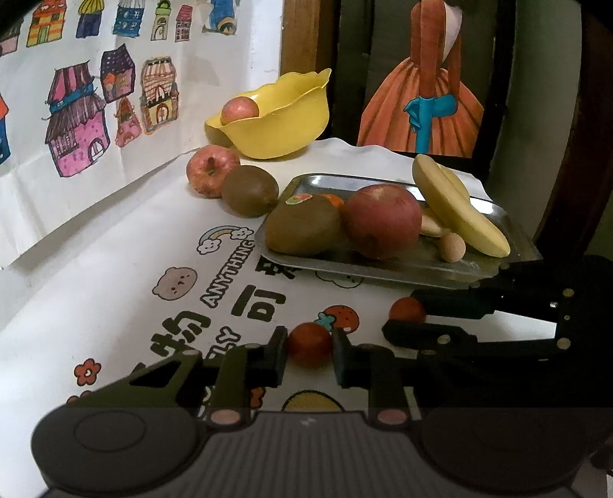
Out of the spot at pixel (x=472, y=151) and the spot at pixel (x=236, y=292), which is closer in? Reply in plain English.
Pretty sure it's the spot at pixel (x=236, y=292).

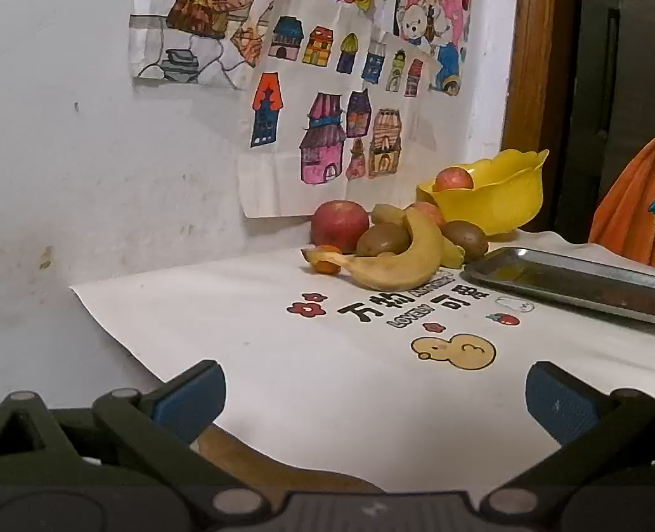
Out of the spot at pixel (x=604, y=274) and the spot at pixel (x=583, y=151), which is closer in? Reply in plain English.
Pretty sure it's the spot at pixel (x=604, y=274).

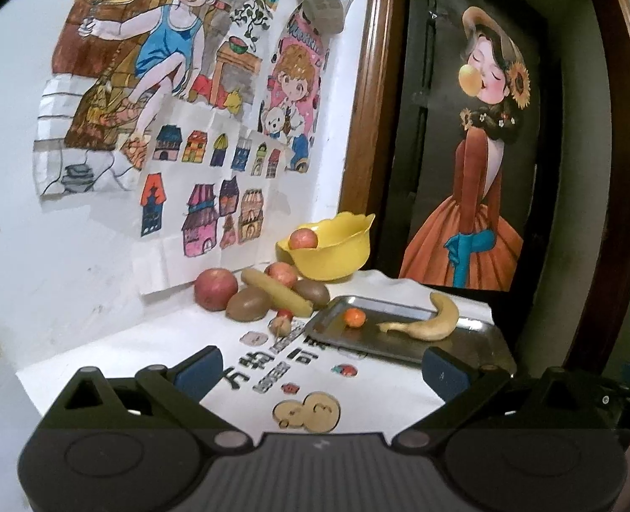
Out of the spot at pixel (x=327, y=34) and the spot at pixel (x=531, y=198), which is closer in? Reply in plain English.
Pretty sure it's the spot at pixel (x=327, y=34).

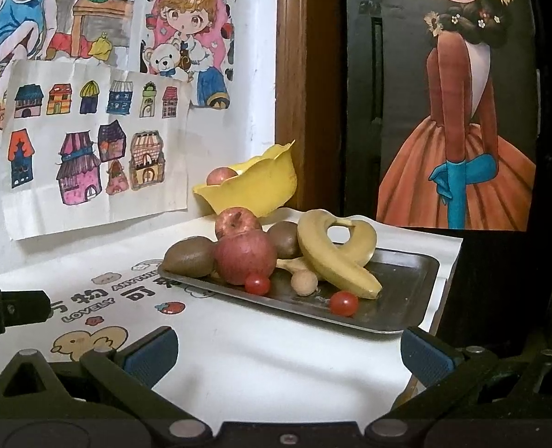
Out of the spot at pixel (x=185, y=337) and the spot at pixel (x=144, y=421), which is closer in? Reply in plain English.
Pretty sure it's the spot at pixel (x=144, y=421).

